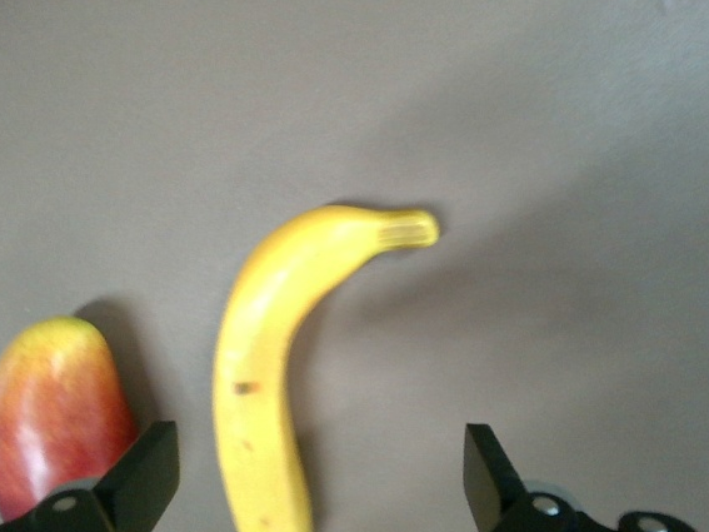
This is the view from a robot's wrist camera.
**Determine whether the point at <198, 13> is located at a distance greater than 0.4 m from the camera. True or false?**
False.

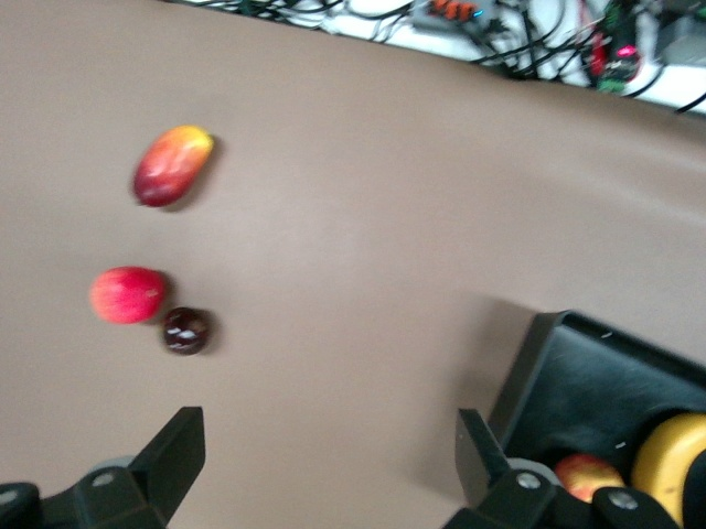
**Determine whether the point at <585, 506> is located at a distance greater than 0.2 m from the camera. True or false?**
False.

